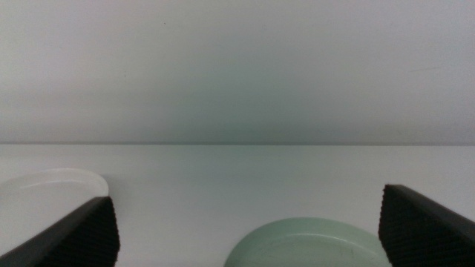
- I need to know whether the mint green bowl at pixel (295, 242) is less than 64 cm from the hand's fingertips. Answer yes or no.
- yes
